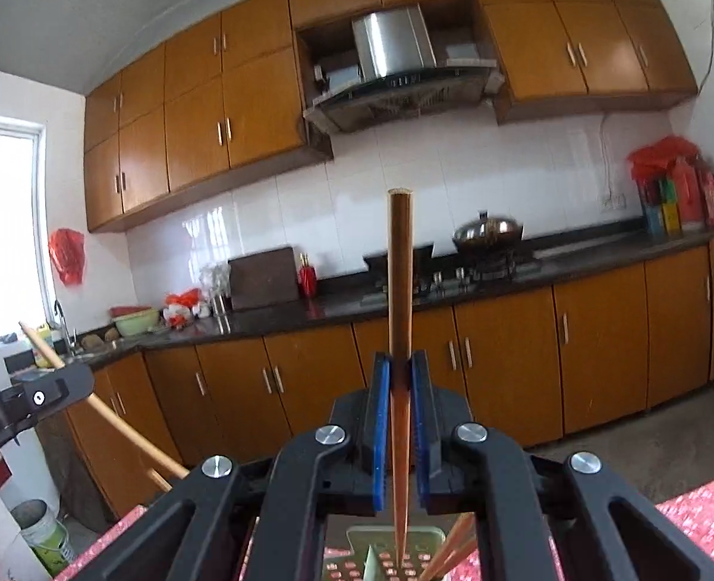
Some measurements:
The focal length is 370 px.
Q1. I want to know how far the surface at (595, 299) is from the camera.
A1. 1.17 m

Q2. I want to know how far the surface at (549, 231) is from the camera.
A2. 1.69 m

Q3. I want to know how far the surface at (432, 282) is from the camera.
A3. 1.48 m

